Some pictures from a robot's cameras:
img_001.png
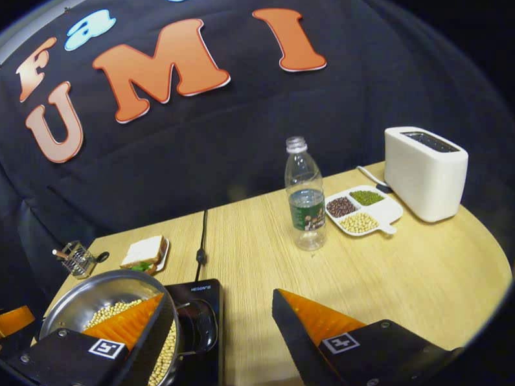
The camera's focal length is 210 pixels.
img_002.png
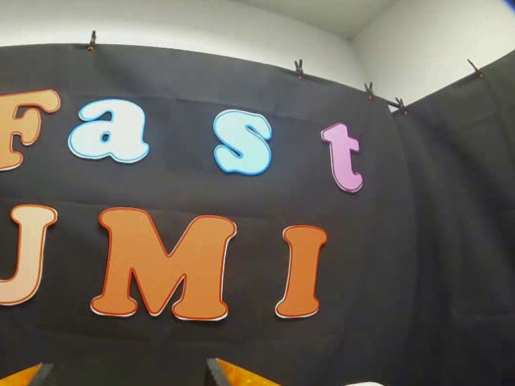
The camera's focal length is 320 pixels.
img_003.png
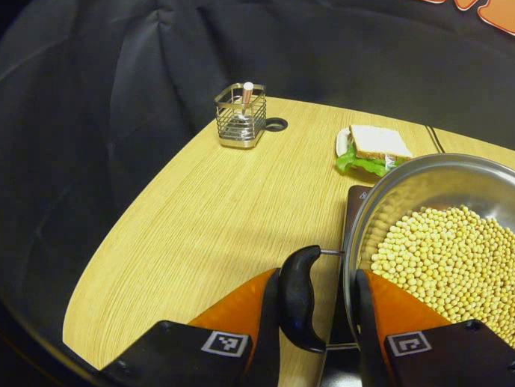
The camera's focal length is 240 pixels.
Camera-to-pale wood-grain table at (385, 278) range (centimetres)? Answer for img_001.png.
About 25.1 centimetres.
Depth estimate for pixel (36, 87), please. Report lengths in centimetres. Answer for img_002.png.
About 79.4 centimetres.
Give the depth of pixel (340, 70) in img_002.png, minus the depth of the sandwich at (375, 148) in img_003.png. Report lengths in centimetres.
211.8 centimetres.
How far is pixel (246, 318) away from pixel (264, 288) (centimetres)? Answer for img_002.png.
About 9.7 centimetres.
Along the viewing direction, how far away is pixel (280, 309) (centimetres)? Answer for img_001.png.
About 12.5 centimetres.
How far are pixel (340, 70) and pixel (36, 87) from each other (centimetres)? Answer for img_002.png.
About 237.2 centimetres.
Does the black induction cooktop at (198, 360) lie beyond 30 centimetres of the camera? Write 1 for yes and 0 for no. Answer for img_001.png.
0
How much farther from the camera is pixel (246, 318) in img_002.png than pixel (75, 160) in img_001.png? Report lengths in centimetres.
33.2 centimetres.
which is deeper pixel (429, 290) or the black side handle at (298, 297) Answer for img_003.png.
Pixel (429, 290).
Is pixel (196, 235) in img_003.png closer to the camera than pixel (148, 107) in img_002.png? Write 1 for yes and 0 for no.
1
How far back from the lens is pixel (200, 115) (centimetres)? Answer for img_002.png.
About 95.2 centimetres.
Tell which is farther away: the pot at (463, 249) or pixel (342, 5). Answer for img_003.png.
Pixel (342, 5).
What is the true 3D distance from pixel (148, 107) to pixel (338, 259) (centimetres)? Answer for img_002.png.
About 77.9 centimetres.
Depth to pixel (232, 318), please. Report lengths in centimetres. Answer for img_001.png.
About 25.4 centimetres.
